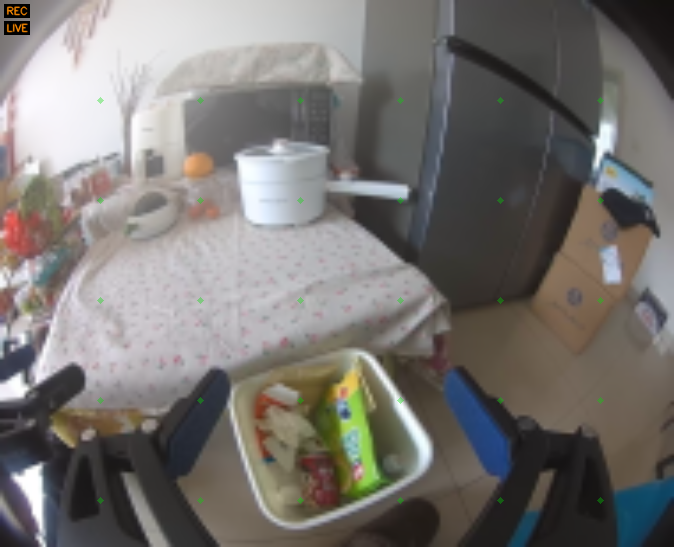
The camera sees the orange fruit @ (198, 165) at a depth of 54 centimeters.
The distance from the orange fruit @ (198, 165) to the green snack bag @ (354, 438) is 69 centimeters.
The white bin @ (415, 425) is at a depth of 30 centimeters.
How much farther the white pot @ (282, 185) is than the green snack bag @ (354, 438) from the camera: 21 centimeters.
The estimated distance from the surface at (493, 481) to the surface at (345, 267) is 62 centimeters.
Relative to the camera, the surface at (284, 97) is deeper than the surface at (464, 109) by 16 centimeters.
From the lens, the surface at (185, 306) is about 38 centimeters away.
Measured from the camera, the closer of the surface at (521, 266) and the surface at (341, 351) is the surface at (341, 351).
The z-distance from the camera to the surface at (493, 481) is 42 centimeters.
